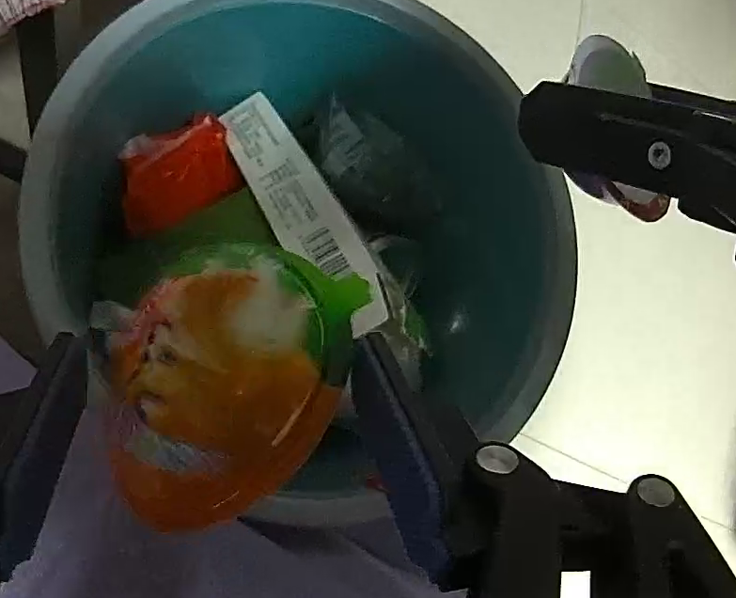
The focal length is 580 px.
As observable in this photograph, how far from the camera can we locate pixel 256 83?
29.0 cm

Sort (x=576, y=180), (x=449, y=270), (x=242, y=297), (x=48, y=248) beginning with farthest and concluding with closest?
(x=449, y=270), (x=48, y=248), (x=576, y=180), (x=242, y=297)

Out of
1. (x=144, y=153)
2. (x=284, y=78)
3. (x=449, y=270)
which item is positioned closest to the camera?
(x=144, y=153)

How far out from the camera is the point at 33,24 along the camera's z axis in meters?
0.330

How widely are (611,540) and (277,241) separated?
220mm

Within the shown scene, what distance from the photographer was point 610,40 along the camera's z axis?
0.473 feet

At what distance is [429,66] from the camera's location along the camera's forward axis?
0.270 m

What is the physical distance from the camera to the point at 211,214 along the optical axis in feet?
0.932

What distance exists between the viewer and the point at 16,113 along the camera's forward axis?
0.561 m

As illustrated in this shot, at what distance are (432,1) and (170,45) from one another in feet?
2.361

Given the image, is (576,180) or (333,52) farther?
(333,52)

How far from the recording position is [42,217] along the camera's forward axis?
173 mm

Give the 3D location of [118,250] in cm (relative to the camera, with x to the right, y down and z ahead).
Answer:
(-12.9, -2.4, 28.0)

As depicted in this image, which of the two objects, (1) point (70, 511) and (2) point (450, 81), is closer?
(1) point (70, 511)

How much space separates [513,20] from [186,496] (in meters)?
0.950

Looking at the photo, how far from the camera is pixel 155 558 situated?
0.123 m

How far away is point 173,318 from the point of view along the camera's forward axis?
0.341ft

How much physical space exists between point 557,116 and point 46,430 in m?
0.119

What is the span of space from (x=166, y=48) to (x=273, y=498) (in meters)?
0.190

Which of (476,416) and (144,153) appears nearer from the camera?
(476,416)

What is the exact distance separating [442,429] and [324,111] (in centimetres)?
25.1

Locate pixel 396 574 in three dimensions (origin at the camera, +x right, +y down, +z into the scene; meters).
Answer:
(0.015, 0.100, 0.194)

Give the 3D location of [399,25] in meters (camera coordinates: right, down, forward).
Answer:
(0.020, -0.128, 0.254)
